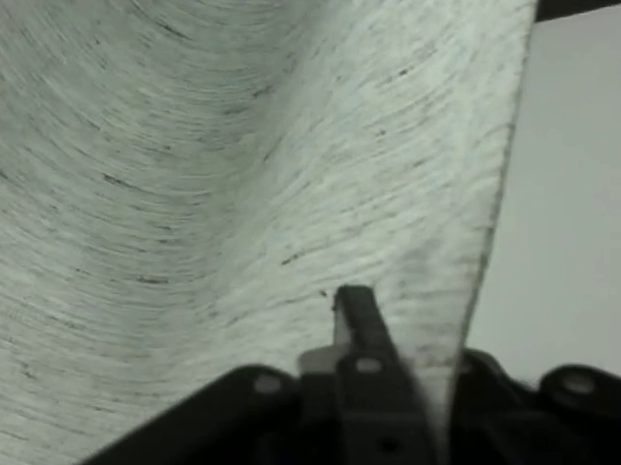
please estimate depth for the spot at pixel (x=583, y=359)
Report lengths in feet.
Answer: 4.1 feet.
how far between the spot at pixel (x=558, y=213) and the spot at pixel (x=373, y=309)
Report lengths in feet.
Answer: 4.4 feet.
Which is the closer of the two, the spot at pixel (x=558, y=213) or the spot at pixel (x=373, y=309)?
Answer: The spot at pixel (x=373, y=309).
